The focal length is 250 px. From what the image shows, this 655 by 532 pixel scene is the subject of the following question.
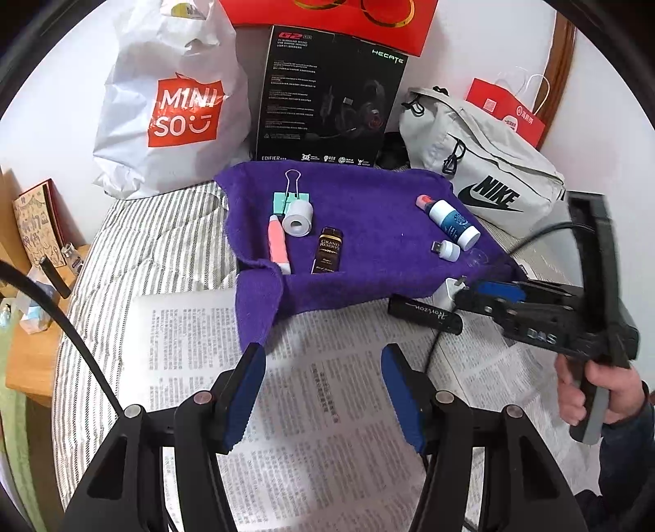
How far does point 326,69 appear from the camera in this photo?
25.8 centimetres

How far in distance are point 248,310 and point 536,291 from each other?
0.26m

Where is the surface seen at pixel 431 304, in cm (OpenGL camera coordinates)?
(11.3, -2.0, -24.4)

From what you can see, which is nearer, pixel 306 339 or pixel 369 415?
pixel 369 415

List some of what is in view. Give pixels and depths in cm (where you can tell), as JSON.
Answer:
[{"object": "white charger", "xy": [448, 291], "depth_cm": 22.1}, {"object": "red box", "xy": [327, 20]}]

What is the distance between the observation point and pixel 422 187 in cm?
37.1

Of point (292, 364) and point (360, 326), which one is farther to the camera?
point (360, 326)

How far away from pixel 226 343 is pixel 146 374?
0.230 ft

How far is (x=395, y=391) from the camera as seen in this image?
0.09 metres

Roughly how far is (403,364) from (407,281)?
0.13 metres

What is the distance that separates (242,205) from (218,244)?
0.05 meters

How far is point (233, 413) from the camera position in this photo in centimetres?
7.2

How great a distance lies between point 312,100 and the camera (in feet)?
0.97

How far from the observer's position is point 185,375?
0.15m

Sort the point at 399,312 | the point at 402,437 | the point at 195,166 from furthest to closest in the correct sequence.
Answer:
1. the point at 195,166
2. the point at 399,312
3. the point at 402,437

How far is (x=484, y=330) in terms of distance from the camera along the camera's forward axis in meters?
0.23

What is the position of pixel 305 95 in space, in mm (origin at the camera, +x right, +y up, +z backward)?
(-25, 272, -288)

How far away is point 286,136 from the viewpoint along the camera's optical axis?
33.5 centimetres
